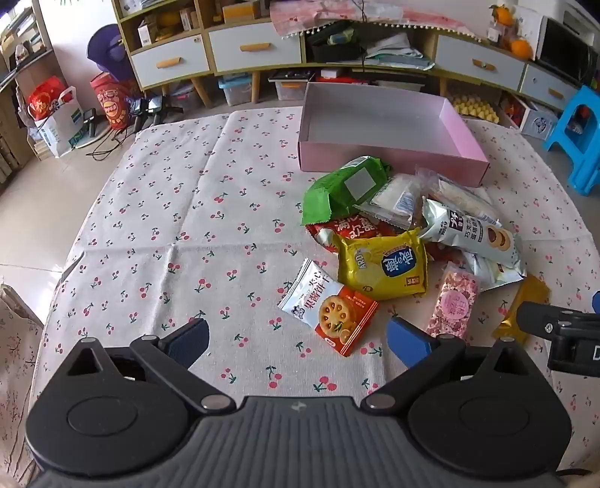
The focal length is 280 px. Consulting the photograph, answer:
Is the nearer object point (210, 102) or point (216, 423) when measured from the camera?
point (216, 423)

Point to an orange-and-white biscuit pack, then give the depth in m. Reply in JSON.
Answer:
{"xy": [330, 310], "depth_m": 0.216}

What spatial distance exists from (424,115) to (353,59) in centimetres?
70.6

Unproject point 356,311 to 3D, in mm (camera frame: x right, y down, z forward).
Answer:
(46, 43, 211)

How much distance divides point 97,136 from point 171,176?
1362mm

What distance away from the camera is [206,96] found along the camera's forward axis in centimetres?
109.0

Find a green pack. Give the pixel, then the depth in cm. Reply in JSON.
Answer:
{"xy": [349, 186], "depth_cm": 25.2}

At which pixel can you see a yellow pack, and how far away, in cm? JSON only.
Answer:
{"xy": [386, 267], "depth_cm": 22.8}

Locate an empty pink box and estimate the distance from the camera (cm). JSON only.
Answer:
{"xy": [390, 154], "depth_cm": 29.5}

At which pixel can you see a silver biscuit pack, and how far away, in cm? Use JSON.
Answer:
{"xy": [469, 233], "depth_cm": 21.9}

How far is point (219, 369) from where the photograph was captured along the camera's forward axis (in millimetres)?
213

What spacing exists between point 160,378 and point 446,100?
20.63 inches

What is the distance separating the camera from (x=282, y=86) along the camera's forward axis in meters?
1.048

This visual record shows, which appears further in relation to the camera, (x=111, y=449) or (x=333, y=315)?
(x=333, y=315)

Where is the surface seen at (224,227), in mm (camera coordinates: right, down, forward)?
(-79, -31, 298)

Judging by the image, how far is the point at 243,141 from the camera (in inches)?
15.33

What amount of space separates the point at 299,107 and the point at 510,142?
1.306 feet

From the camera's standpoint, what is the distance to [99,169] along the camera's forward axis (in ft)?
3.298

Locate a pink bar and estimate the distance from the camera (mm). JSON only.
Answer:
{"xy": [454, 304], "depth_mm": 205}

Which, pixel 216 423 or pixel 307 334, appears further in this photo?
pixel 307 334

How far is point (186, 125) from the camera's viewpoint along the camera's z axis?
443 millimetres

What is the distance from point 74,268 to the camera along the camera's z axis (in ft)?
0.928

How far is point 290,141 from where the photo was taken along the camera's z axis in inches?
14.95
